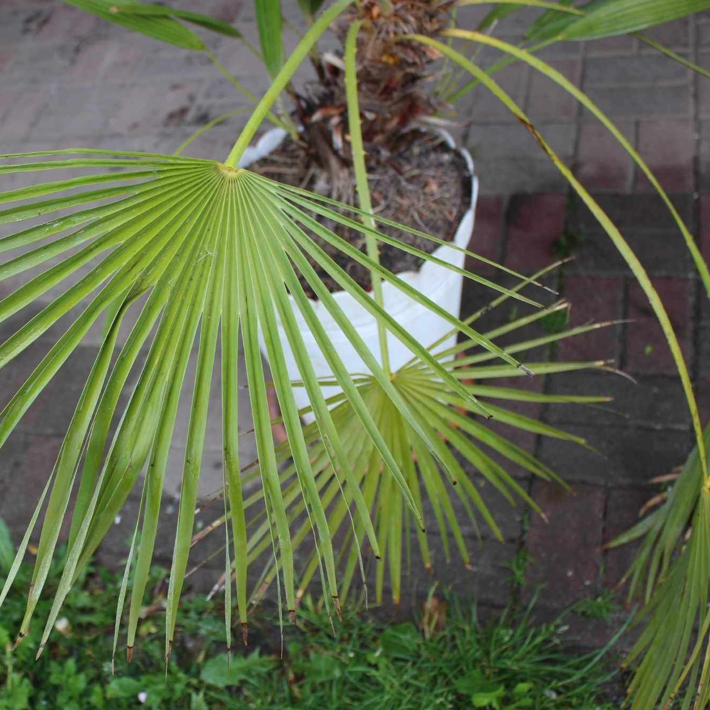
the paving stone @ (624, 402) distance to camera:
183 cm
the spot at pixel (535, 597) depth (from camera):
165 cm
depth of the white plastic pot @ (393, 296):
162 cm
